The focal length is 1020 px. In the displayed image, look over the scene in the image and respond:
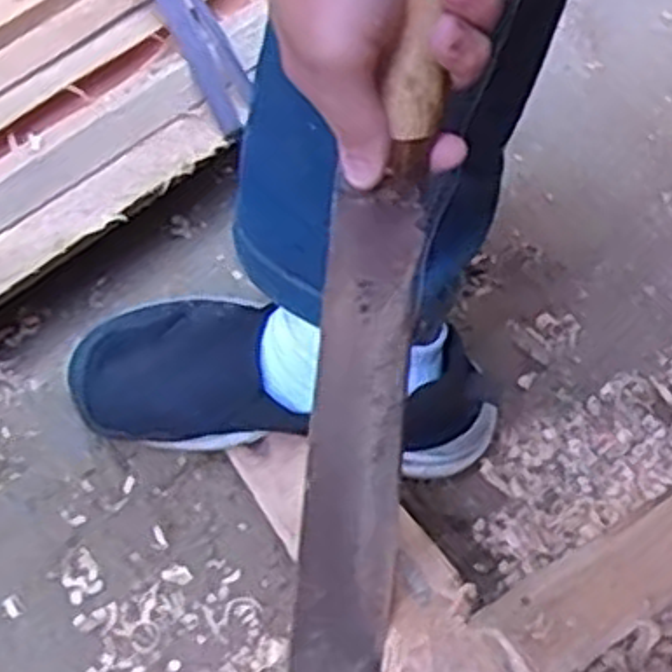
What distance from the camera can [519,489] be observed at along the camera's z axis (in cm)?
67.0

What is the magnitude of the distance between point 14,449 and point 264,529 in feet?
0.541

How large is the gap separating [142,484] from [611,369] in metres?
0.324

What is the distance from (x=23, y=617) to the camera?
2.061 feet

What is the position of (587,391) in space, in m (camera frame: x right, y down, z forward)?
(0.172, 0.038, 0.693)

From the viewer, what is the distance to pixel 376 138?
34.1 centimetres

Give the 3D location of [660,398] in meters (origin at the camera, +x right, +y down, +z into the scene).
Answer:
(0.224, 0.043, 0.694)

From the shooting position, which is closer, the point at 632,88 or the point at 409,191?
the point at 409,191

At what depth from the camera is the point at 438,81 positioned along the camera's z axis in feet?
1.142

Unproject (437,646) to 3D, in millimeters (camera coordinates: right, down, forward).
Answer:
(45, 137, 463)

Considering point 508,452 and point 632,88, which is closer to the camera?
point 508,452

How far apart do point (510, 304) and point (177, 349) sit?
23.9 centimetres

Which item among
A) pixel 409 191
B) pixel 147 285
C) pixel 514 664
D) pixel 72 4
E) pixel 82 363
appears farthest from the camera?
pixel 147 285

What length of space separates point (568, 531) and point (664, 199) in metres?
0.263

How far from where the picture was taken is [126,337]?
644mm

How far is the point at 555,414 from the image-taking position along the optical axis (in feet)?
2.253

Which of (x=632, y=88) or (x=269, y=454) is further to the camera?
(x=632, y=88)

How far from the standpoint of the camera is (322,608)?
0.467m

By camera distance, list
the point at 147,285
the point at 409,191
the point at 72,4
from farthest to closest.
the point at 147,285 > the point at 72,4 > the point at 409,191

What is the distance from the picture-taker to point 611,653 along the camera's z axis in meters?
0.599

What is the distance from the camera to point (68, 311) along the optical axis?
2.326 ft

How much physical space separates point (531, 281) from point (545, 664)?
0.851 ft
